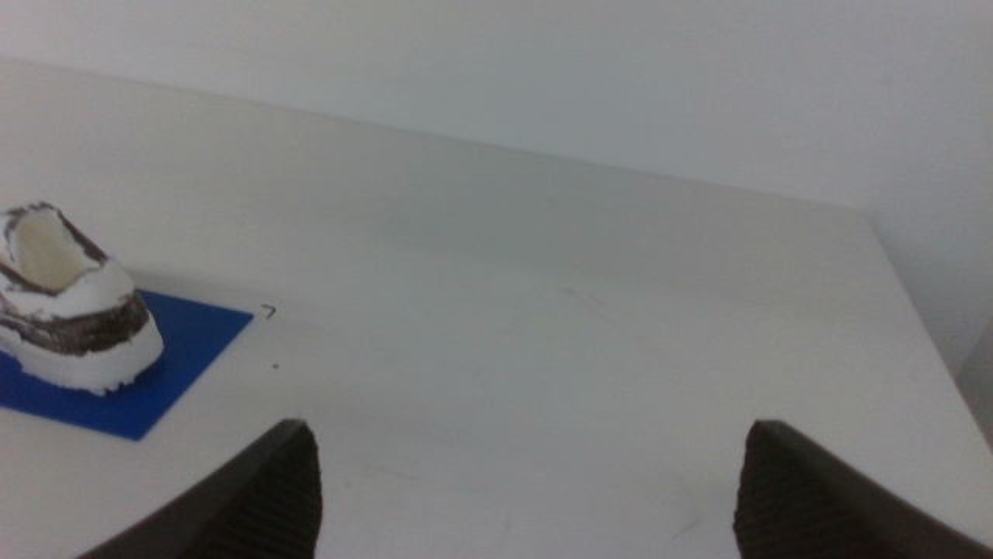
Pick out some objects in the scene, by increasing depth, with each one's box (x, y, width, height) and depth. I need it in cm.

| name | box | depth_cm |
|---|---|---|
| white and brown shoe | [0, 202, 163, 194] | 30.7 |
| blue mat | [0, 290, 253, 151] | 37.1 |

